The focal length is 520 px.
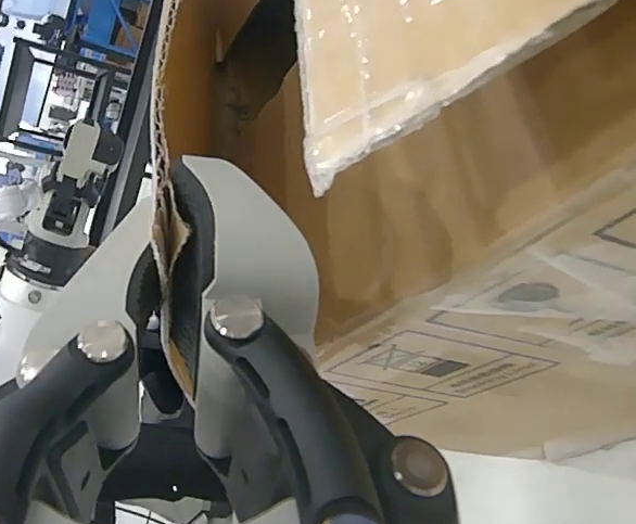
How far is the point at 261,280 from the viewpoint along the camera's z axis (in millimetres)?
97

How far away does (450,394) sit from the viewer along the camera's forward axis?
17.6cm

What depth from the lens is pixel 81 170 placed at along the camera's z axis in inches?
14.75

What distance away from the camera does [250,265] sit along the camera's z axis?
98mm

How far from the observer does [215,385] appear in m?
0.090

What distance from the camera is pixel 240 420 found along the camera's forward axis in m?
0.092

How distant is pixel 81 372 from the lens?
3.02 inches

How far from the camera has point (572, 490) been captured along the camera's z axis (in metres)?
0.262
